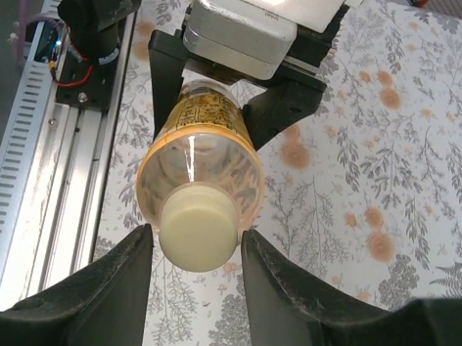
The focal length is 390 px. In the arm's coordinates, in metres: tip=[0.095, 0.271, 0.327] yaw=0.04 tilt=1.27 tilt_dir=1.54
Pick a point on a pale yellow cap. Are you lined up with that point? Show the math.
Pale yellow cap: at (200, 215)
Spot straight below the gripper: (196, 236)
Gap right in the picture: about -0.001 m
Gap up in the picture: about 0.005 m
Picture right, in the arm's axes = (cos(yaw), sin(yaw)) = (cos(0.04), sin(0.04)) = (0.999, 0.040)
Picture up, in the arm's axes = (-sin(yaw), cos(yaw)) = (-0.040, 0.999)
Move = gap right * picture right + gap up * picture up = -0.001 * (0.999, 0.040) + 0.005 * (-0.040, 0.999) = (-0.001, 0.005) m
Target = tip + move = (0.095, 0.271) + (-0.001, 0.005) = (0.094, 0.276) m
Distance to move = sqrt((-0.001)^2 + 0.005^2) = 0.005 m
Lined up (within 0.02 m)? 0.005 < 0.02, so yes
